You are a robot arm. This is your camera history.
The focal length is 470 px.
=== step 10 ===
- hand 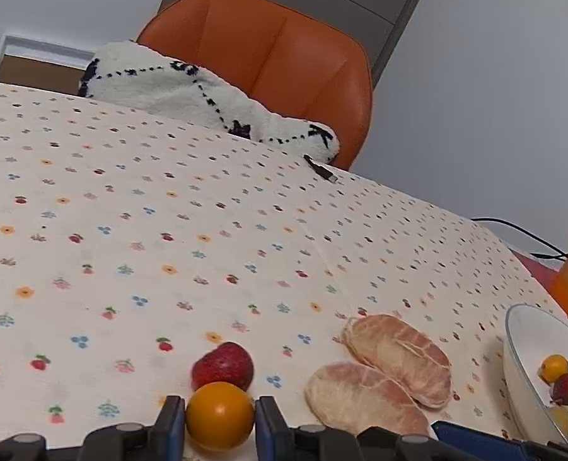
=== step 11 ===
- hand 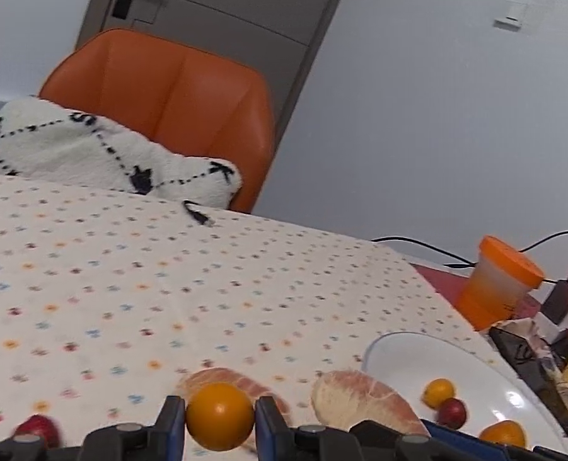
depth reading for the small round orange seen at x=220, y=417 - 5.5 inches
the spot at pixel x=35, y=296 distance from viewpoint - 11.0 inches
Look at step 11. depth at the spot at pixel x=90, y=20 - 54.8 inches
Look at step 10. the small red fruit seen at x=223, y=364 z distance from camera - 6.9 inches
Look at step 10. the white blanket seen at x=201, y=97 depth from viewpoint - 31.2 inches
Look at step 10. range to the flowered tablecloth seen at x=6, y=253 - 7.7 inches
